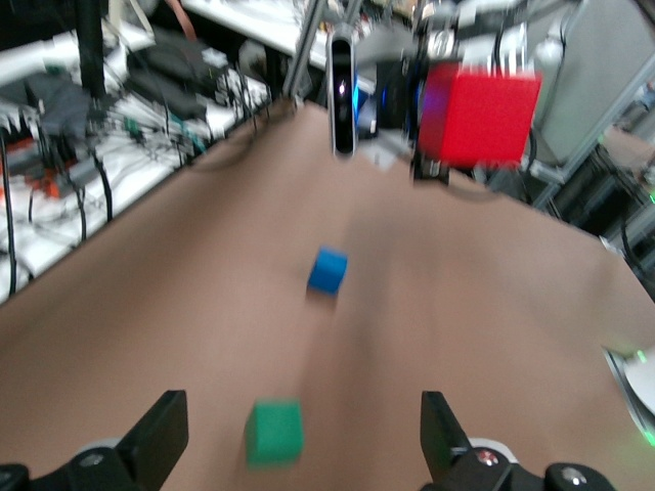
Q1. In a depth visualization where nearer surfaces are drawn brighter, which would appear brighter, the blue block @ (331, 265) or the red block @ (478, 112)?
A1. The red block.

Q2. After rotating this photo by 180 degrees, is the red block @ (478, 112) to the right or left of the blue block @ (331, 265)?
A2. Left.

Q3. Of the two ends of the x-interval covering the red block @ (478, 112) and the blue block @ (331, 265), which, left or right, is set by the blue block @ (331, 265)?
A3. Left.

